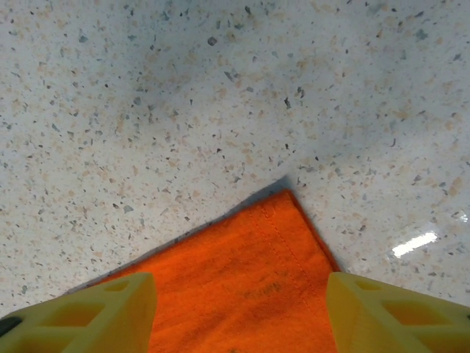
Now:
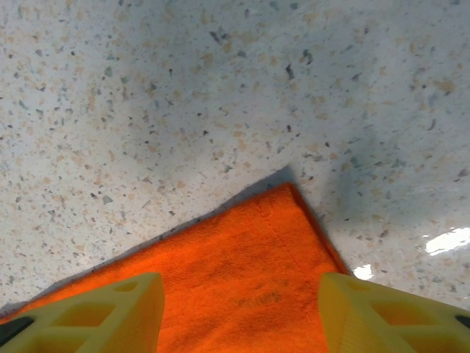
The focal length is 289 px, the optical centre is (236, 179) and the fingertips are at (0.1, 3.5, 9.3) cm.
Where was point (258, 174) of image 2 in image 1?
[262, 183]
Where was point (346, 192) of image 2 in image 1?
[332, 195]
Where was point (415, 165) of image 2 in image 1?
[383, 173]
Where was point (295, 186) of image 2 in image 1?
[292, 192]
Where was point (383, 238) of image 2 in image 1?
[362, 232]
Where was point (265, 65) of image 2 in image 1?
[268, 98]
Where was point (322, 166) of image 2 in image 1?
[313, 175]
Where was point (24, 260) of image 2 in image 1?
[40, 269]
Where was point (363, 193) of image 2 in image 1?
[345, 196]
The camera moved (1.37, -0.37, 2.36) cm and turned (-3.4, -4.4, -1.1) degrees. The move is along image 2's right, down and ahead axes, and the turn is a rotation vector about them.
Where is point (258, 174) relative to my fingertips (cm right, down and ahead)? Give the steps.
Same point in image 1: (262, 183)
Lens distortion: small
Corrected for the turn = (262, 183) rotated by (3.4, 4.4, 1.1) degrees = (285, 167)
Shift in x = 285 − 258 = 27 px
Pixels from centre = 285 − 236 = 49 px
Depth = (focal length × move right − pixels from centre × move ahead) ÷ shift = (289 × 1.37 − 49 × 2.36) ÷ 27 = (395.93 − 115.64) ÷ 27 = 280.29 ÷ 27 = 10.4 cm
Right of the camera = (x − centre x) × depth ÷ focal length = (258 − 236) × 10.4 ÷ 289 = 0.8 cm
Down from the camera = (y − centre y) × depth ÷ focal length = (174 − 179) × 10.4 ÷ 289 = -0.2 cm
Offset = (right, down, depth) − fingertips = (0.8, -0.2, 10.4) − (0.1, 3.5, 9.3) = (0.7, -3.7, 1.1) cm
Is that point where the fingertips would close? no
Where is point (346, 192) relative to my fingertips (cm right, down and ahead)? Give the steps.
Same point in image 1: (332, 195)
Lens distortion: small, but there's too little parallax to triangulate reliably
Depth ≈ 9.9 cm
Right of the camera = (x − centre x) × depth ÷ focal length = (346 − 236) × 9.9 ÷ 289 = 3.8 cm
Down from the camera = (y − centre y) × depth ÷ focal length = (192 − 179) × 9.9 ÷ 289 = 0.4 cm
Offset = (right, down, depth) − fingertips = (3.8, 0.4, 9.9) − (0.1, 3.5, 9.3) = (3.7, -3.1, 0.6) cm
Is that point where the fingertips would close? no
